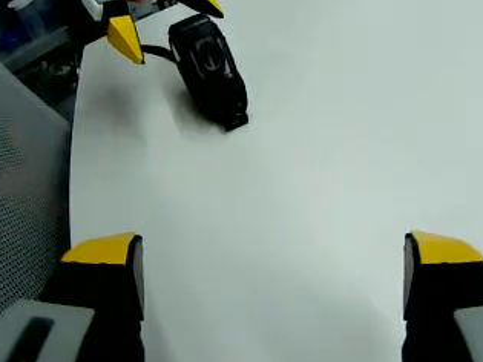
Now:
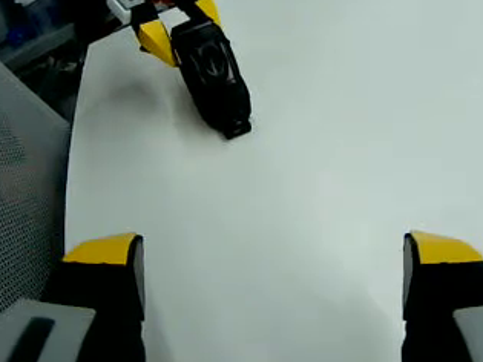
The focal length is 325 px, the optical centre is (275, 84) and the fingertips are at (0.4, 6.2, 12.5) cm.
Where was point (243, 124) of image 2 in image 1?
[242, 116]
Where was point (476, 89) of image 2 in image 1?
[465, 80]
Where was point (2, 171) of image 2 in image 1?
[4, 171]
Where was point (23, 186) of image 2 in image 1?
[25, 185]
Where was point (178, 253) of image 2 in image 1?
[176, 252]
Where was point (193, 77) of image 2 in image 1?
[192, 72]
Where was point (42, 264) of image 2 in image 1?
[46, 262]
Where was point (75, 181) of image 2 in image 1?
[77, 180]
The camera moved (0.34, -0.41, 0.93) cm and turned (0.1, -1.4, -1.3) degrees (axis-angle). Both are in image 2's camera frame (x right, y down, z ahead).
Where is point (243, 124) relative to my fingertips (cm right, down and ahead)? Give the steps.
Same point in image 1: (242, 116)
Lens distortion: small
Without the rotation = (242, 116) rotated by (-0.1, 1.4, 1.3) degrees = (249, 116)
Disparity in y = 116 - 124 = -8 px, too small to triangulate
Depth by eye ≈ 27.1 cm
Right of the camera = (x - centre x) · depth / focal length = (243 - 275) · 27.1 / 325 = -2.7 cm
Down from the camera = (y - centre y) · depth / focal length = (124 - 84) · 27.1 / 325 = 3.3 cm
From the fingertips = (right, down, depth) - fingertips = (-2.7, 3.3, 27.1) - (0.4, 6.2, 12.5) = (-3.1, -2.9, 14.6) cm
If I closed now, would that point be between the fingertips? no
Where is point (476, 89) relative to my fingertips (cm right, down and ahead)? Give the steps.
Same point in image 1: (465, 80)
Lens distortion: too large to triangulate
Depth by eye ≈ 26.5 cm
Right of the camera ≈ 18.9 cm
Down from the camera ≈ 0.5 cm
From the fingertips = (right, down, depth) - fingertips = (18.9, 0.5, 26.5) - (0.4, 6.2, 12.5) = (18.5, -5.7, 14.0) cm
If I closed now, would that point be between the fingertips? no
